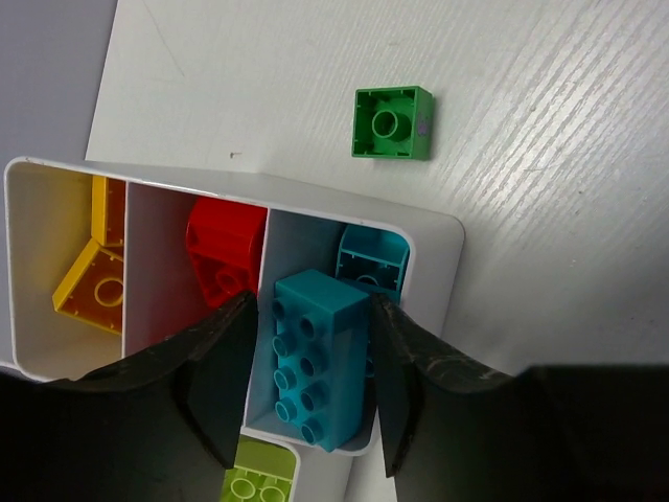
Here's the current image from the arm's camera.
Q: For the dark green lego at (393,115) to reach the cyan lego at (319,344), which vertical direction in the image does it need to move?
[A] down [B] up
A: A
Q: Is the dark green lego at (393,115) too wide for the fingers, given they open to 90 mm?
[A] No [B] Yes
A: A
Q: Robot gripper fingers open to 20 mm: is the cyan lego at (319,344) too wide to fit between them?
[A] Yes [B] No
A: A
